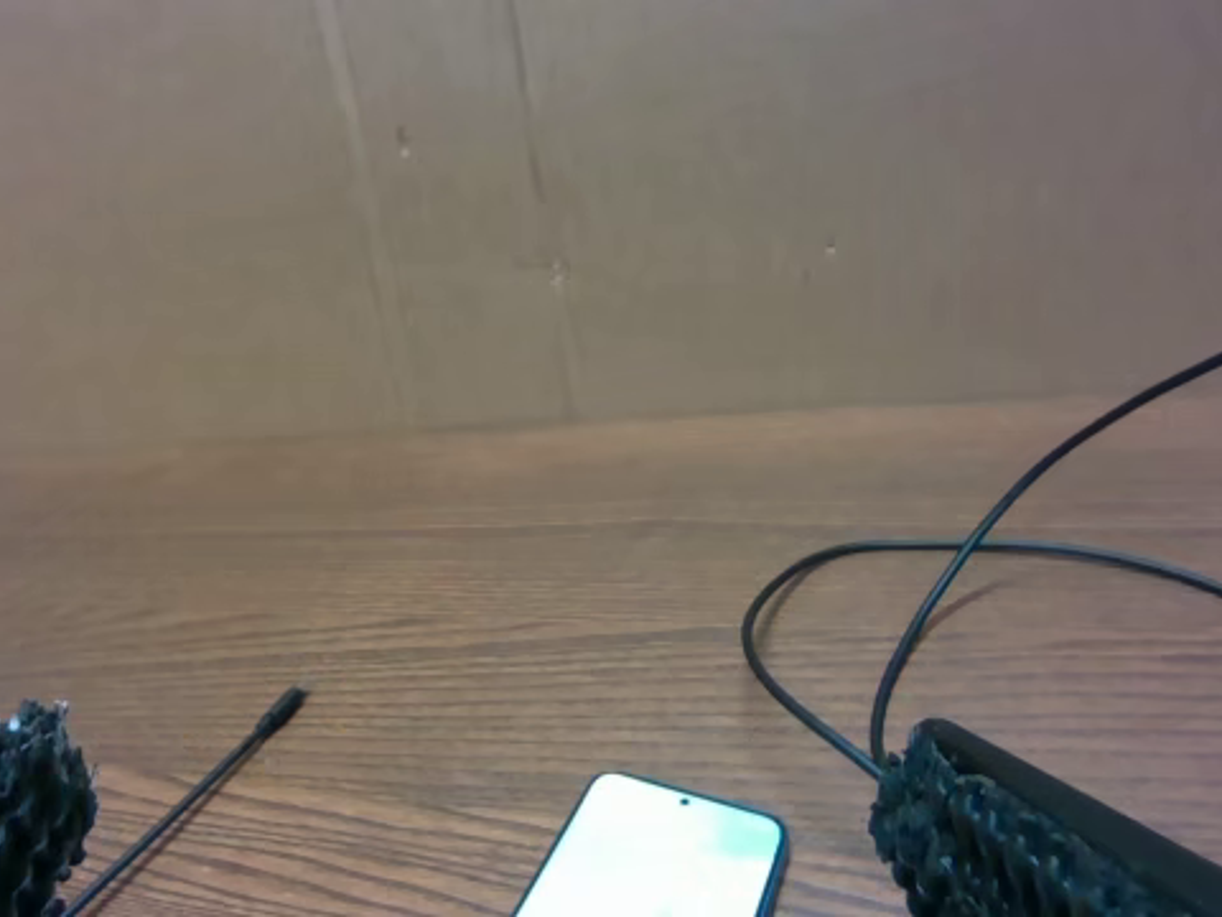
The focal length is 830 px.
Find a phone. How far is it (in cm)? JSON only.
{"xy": [665, 852], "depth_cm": 27.8}
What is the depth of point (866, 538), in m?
0.426
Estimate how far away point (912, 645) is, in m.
0.349
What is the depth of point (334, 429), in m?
0.727
